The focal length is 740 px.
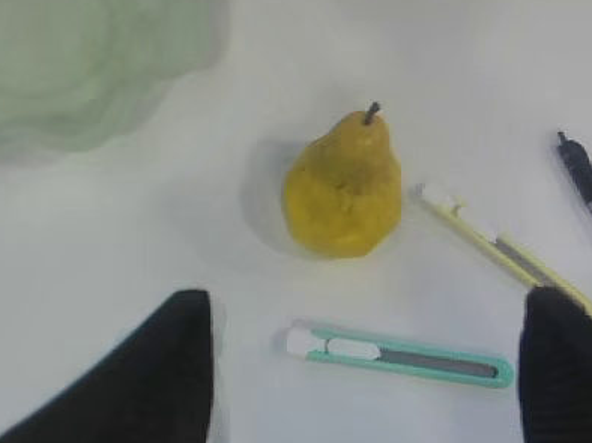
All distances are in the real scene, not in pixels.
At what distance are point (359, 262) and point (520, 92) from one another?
166mm

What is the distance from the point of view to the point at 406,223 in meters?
0.446

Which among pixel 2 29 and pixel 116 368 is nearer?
pixel 116 368

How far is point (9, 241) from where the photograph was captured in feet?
1.386

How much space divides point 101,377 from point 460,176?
39.0 centimetres

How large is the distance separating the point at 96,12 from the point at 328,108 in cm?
16.0

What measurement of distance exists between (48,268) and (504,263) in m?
0.258

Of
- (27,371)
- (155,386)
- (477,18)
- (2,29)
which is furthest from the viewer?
(477,18)

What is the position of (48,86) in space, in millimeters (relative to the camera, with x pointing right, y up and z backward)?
(-148, 82, -455)

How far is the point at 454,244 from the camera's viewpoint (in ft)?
1.456

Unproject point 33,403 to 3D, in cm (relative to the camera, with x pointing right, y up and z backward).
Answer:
(-13.0, -9.0, -39.7)

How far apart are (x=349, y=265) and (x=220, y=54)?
0.525 ft

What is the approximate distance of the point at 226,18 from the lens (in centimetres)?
48.3

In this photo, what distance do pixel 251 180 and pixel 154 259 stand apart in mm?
72

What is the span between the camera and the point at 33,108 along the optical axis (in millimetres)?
448

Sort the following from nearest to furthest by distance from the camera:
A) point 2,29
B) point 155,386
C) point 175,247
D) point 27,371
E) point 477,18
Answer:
point 155,386 → point 27,371 → point 175,247 → point 2,29 → point 477,18

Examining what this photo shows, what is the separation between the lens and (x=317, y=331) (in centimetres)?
41.2

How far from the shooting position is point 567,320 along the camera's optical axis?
104mm

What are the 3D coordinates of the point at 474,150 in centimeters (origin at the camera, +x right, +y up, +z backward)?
(11.4, 4.5, -46.6)

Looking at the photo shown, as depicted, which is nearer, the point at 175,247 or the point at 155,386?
the point at 155,386

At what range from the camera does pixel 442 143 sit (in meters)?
0.466

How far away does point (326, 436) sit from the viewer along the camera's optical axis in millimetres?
402

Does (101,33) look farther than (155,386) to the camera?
Yes
